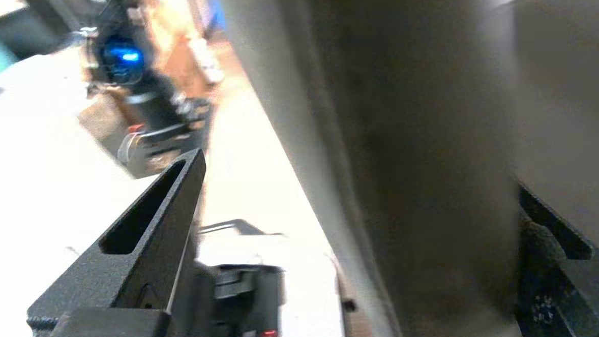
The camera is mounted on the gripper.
What's the distance from my viewpoint to pixel (300,319)? (in millimeters) Format: JSON
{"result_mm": 535}
Please report the distance between the lens and pixel (249,254). (in millimeters) Format: JSON
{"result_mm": 662}
Depth estimate for pixel (113,66), please. (in millimeters) Format: JSON
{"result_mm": 517}
Can you tell how far pixel (165,121) is from the camera? (in millimeters) Format: JSON
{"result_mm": 590}
